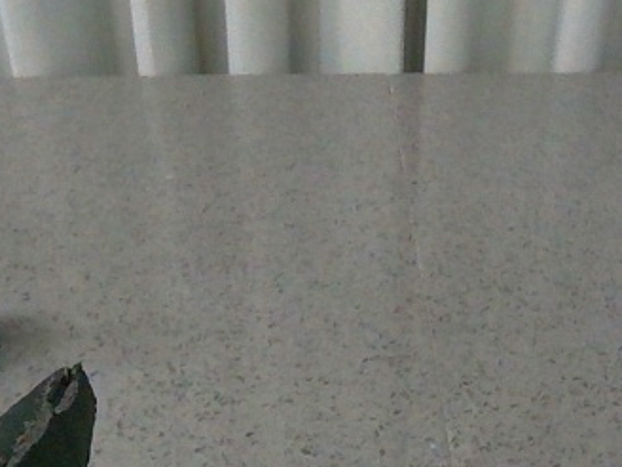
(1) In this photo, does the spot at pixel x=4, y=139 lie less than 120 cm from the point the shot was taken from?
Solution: yes
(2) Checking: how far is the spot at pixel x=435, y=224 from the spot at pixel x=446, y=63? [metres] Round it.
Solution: approx 0.29 m
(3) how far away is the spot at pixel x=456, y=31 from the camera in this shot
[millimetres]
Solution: 676 mm.
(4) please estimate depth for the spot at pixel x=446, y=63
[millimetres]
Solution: It's about 694 mm away.
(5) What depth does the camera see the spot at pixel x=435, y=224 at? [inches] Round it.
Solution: That's 18 in.
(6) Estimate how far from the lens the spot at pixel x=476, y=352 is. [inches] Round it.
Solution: Looks like 14 in.
